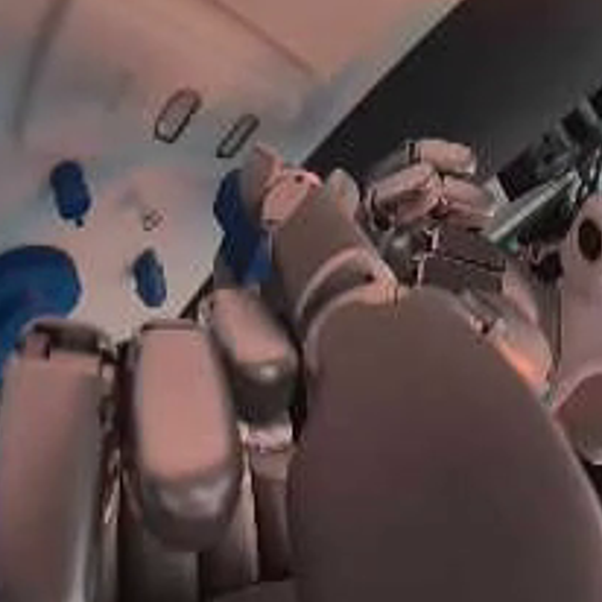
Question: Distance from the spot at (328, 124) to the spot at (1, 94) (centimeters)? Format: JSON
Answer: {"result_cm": 16.8}

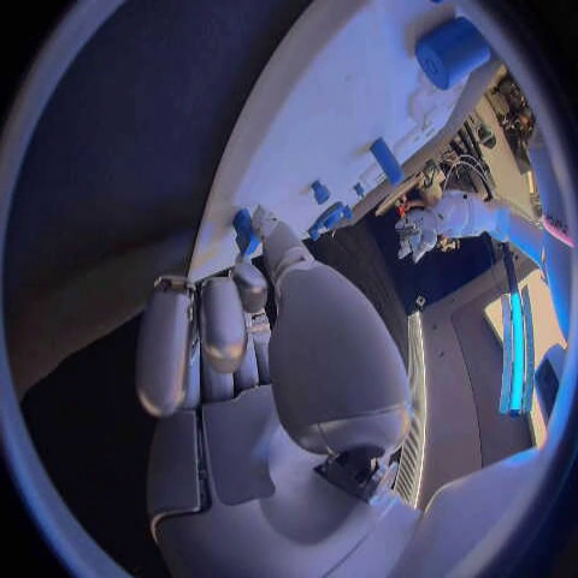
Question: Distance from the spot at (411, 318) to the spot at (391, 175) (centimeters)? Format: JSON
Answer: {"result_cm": 303.7}

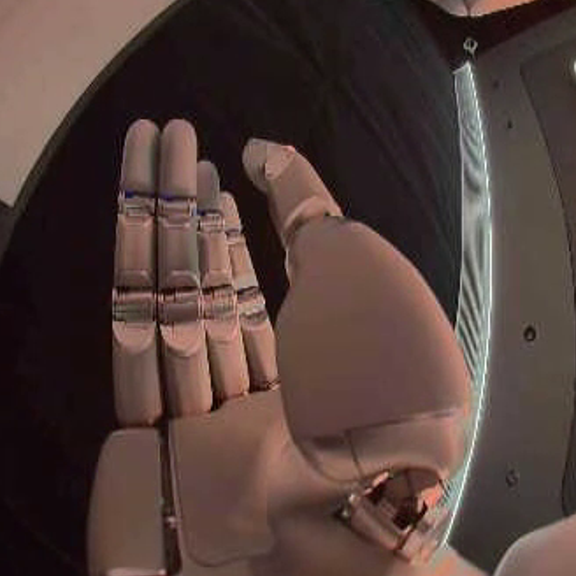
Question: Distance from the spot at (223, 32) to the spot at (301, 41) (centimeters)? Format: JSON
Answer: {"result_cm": 31.5}

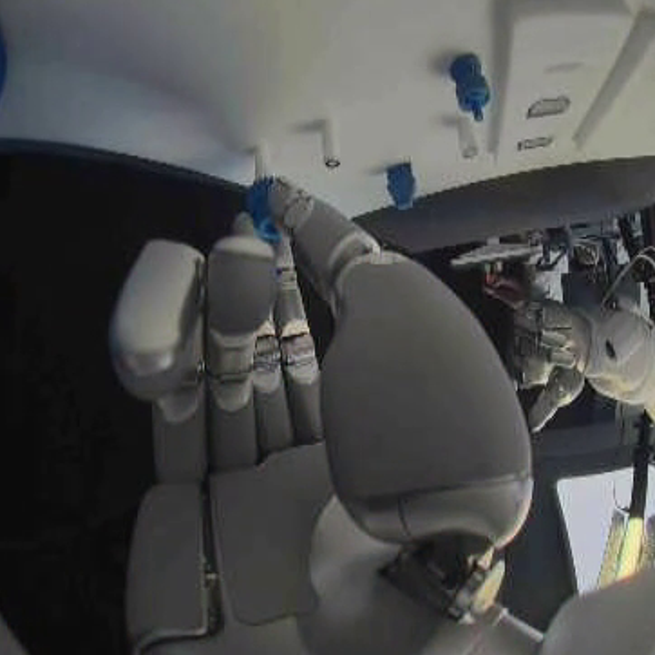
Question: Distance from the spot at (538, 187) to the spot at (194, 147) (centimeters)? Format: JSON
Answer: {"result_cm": 30.9}

